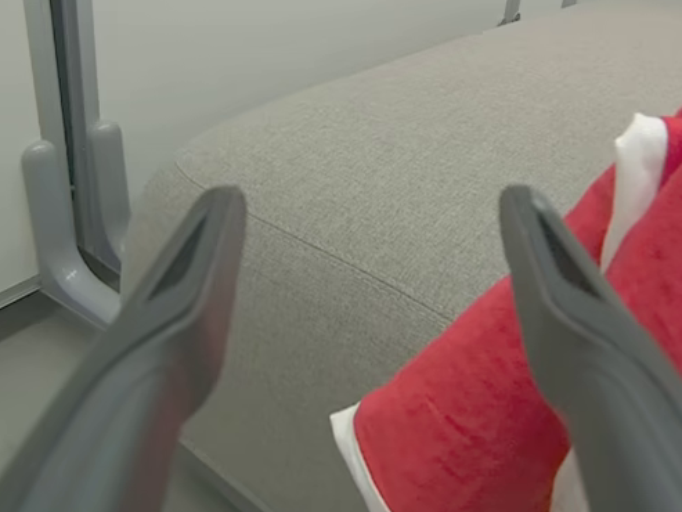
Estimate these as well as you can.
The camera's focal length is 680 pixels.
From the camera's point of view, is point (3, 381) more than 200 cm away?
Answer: no
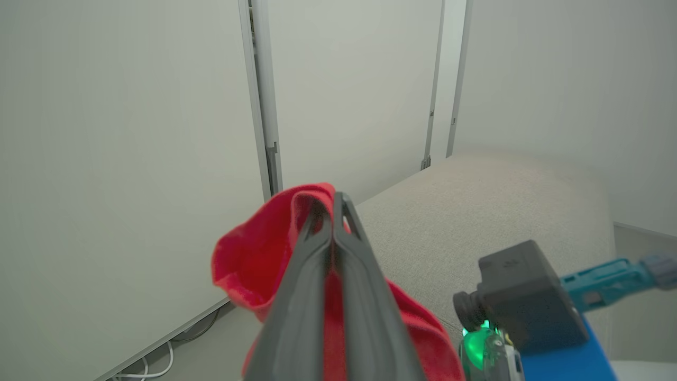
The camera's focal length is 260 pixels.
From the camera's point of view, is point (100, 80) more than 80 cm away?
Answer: no
